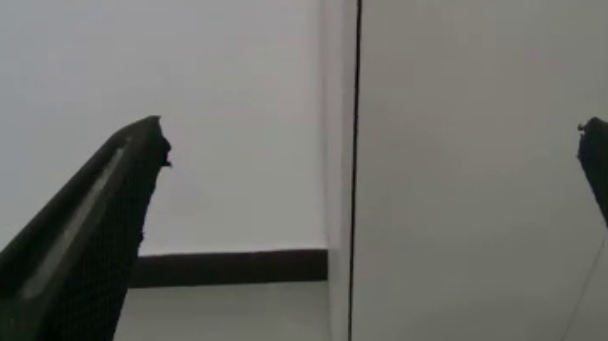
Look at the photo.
Input: Which is nearest the camera out of pixel (415, 335) and pixel (456, 24)? Use a full sentence.
Output: Of the two, pixel (415, 335) and pixel (456, 24), the one nearest the camera is pixel (456, 24).
Input: distance from camera to pixel (238, 150) (inches)? A rough figure will do. Use a full sentence.
Output: Pixel (238, 150) sits 26 inches from the camera.
Input: Now find how far pixel (415, 335) is from pixel (223, 258). Use inches. A rough figure will do. Use a full sentence.
Output: The real-world distance between pixel (223, 258) and pixel (415, 335) is approximately 13 inches.
Input: Taking pixel (445, 150) as the reference, how far behind it is pixel (201, 163) in depth (inches)? A rough figure will do. Use a full sentence.
Output: Compared with pixel (445, 150), pixel (201, 163) is farther from the lens by 11 inches.
Input: Is it pixel (223, 258) or pixel (472, 289) that's closer to the camera? Use a full sentence.
Output: Depth-wise, of pixel (223, 258) and pixel (472, 289), the nearer is pixel (472, 289).
